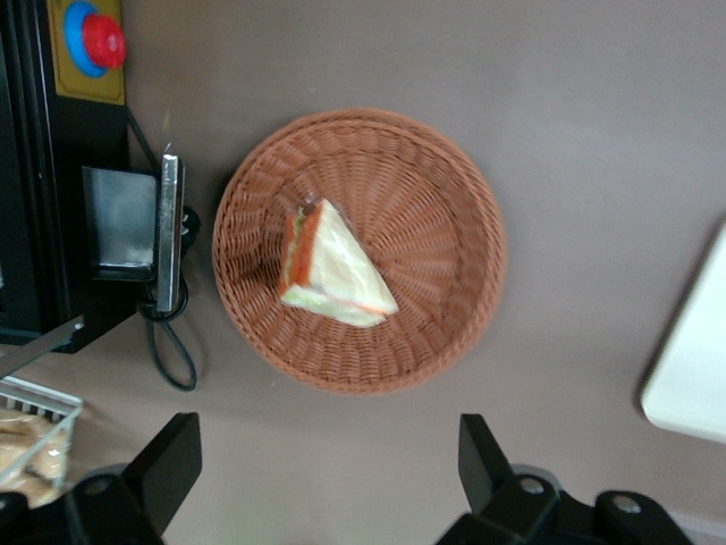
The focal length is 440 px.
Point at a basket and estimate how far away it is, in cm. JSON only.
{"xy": [442, 227], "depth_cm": 46.6}
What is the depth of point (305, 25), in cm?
42.9
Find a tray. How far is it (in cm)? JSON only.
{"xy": [692, 376], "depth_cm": 51.2}
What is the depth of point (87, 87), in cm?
38.4
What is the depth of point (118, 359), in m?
0.549
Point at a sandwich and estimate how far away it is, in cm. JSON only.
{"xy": [335, 271], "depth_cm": 40.1}
